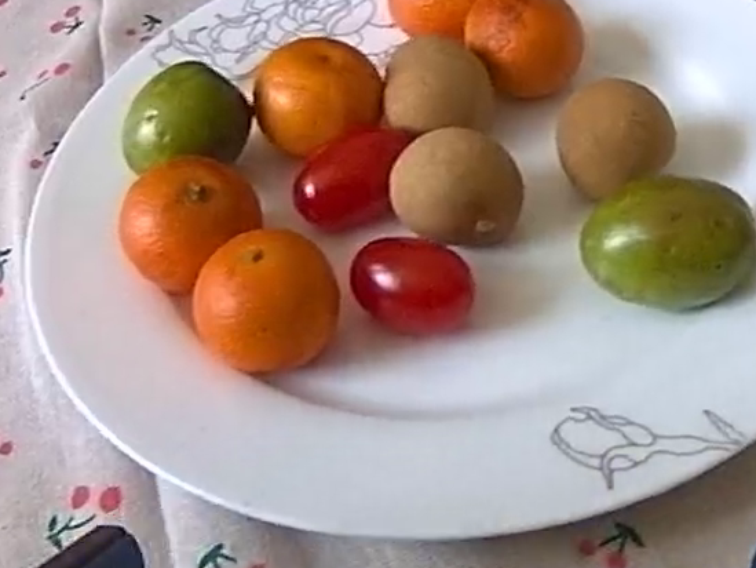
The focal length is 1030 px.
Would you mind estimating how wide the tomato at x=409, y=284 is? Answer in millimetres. approx. 25 mm
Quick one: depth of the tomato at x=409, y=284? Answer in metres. approx. 0.206 m
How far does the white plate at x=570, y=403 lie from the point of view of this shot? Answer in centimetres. approx. 19.4 cm
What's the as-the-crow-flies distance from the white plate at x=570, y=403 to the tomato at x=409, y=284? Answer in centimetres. approx. 4.0 cm
